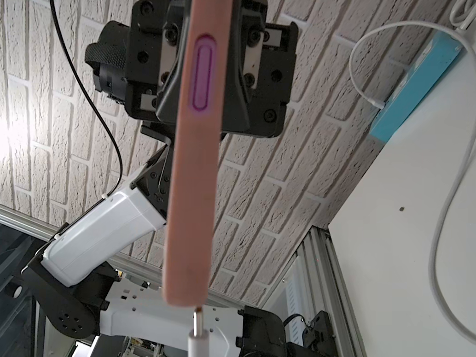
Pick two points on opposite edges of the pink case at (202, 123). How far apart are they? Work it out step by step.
Real size ≈ 1.1 cm
Edges: (177, 121), (221, 125)
Size in pixels = √((221 - 177)² + (125 - 121)²) = 44 px
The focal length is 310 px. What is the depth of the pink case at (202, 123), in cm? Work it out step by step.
Distance from the camera = focal length × real size / size in pixels = 310 × 1.1 / 44 = 7.8 cm
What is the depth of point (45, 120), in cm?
66.4
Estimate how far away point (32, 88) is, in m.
0.633
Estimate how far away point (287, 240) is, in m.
0.722
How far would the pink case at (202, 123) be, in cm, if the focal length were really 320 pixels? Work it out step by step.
Distance from the camera = focal length × real size / size in pixels = 320 × 1.1 / 44 = 8.0 cm
